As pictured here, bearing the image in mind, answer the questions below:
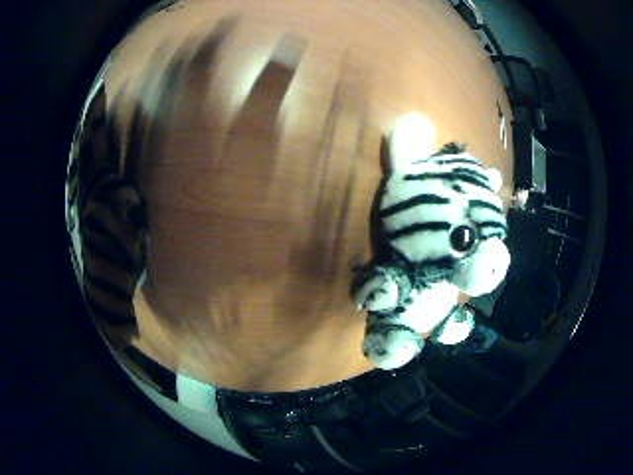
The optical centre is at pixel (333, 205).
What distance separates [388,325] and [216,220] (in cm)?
12.1

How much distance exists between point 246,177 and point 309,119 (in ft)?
0.15

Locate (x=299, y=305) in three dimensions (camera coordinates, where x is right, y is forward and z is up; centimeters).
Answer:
(-2.7, 9.5, -7.9)

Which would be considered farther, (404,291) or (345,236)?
(345,236)

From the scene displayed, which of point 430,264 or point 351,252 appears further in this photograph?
point 351,252

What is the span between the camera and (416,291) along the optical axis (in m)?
0.08

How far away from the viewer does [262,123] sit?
0.222ft

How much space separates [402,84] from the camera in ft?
0.32

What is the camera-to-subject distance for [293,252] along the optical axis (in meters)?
0.09

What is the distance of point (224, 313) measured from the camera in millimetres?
72

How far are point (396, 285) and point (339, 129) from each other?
0.10m

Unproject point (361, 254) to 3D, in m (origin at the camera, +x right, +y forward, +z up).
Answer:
(0.019, 0.107, -0.040)

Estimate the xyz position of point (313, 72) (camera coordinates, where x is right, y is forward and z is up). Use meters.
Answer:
(-0.014, 0.071, 0.080)

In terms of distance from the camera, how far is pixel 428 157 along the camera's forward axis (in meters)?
0.08

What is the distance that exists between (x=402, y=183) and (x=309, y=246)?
0.07 meters

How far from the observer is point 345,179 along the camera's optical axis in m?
0.09

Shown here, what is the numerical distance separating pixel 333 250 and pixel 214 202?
0.257 feet

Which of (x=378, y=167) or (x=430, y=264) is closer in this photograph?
(x=430, y=264)

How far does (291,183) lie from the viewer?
79 millimetres

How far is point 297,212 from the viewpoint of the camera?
0.08 metres

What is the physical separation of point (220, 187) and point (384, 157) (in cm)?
10.4
